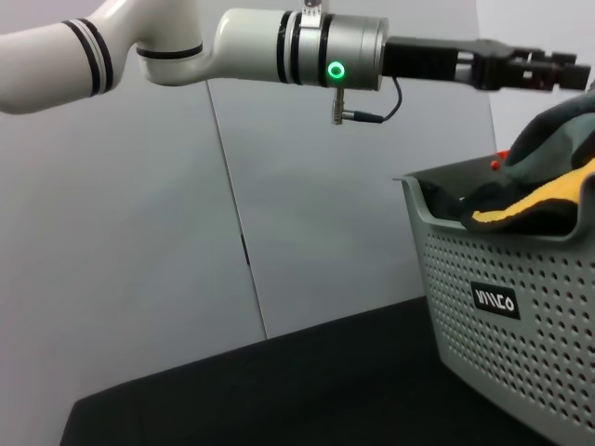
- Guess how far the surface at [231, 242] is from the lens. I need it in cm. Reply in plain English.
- It's 73.3 cm away.
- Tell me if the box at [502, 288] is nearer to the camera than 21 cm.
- No
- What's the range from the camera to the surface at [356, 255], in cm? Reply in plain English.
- 77.4 cm, roughly.
